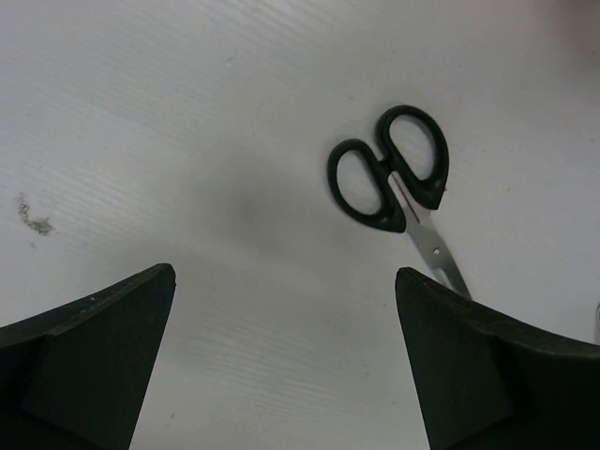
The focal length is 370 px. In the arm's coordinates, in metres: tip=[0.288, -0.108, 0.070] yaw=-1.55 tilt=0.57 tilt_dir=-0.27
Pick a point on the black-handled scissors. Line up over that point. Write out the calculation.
Black-handled scissors: at (409, 197)
Where the gripper would land: (268, 229)
Error right in the picture ≈ 0.077 m
Error up in the picture ≈ 0.016 m
Picture right, in the arm's axes = (cos(yaw), sin(yaw)) = (cos(-1.55), sin(-1.55)) = (0.021, -1.000)
Picture up, in the arm's axes = (-sin(yaw), cos(yaw)) = (1.000, 0.021)
Move = error right * picture right + error up * picture up = 0.077 * (0.021, -1.000) + 0.016 * (1.000, 0.021) = (0.018, -0.077) m
Target = tip + move = (0.288, -0.108) + (0.018, -0.077) = (0.306, -0.185) m
Distance to move = sqrt(0.018^2 + (-0.077)^2) = 0.079 m
Lined up already (within 0.02 m)? 0.079 >= 0.02, so no
